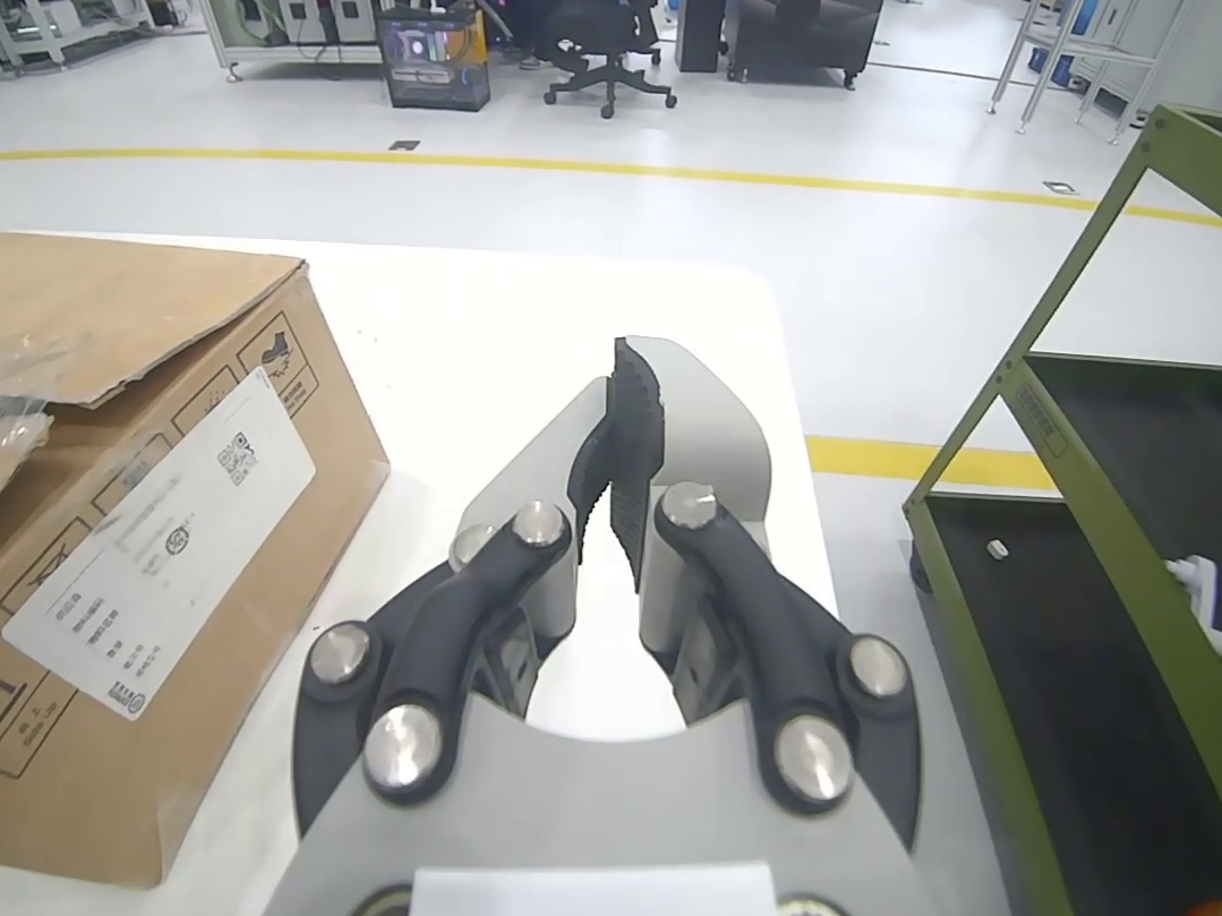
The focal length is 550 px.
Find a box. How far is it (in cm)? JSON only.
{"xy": [143, 508], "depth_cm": 19.7}
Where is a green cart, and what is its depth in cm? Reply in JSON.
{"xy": [1104, 485], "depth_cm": 55.8}
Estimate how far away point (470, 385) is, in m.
0.440
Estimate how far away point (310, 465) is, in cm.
28.9
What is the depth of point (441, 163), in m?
2.253
